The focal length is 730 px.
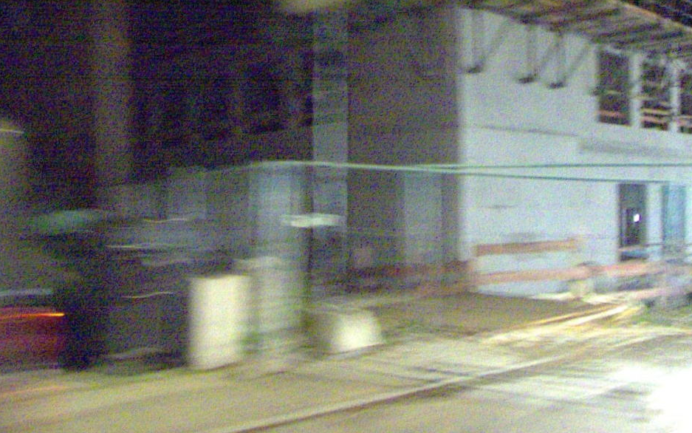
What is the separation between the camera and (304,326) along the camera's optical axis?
27.6 feet

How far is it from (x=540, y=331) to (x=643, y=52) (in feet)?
63.7

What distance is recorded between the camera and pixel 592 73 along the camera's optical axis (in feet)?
76.1

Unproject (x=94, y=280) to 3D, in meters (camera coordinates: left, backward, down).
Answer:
(2.38, -6.87, 0.58)

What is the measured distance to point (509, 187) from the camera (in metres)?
20.1

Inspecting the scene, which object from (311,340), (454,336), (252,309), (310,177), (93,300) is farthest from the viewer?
(310,177)

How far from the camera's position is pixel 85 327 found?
7.13 m

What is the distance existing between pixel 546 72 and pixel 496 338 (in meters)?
13.9

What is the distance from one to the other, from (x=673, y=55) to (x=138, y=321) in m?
25.4

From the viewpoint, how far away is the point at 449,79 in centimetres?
1897

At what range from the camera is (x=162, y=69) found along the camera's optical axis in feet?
89.4

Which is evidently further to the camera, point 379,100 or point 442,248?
point 379,100

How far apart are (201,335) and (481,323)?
3.90 m

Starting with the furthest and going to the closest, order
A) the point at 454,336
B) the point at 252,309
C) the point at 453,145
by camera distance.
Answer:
the point at 453,145 > the point at 454,336 > the point at 252,309

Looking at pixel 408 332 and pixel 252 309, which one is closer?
pixel 252 309

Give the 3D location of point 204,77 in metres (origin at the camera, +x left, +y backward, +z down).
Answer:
(5.35, -27.51, -5.05)

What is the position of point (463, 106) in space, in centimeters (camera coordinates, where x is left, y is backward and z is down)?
(-296, -1872, -268)

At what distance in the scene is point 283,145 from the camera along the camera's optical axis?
2390 centimetres

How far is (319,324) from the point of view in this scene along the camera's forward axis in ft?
26.9

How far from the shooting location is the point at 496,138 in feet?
64.6

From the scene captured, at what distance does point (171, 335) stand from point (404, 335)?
128 inches

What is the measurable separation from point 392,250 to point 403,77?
181 inches

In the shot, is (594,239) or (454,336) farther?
(594,239)
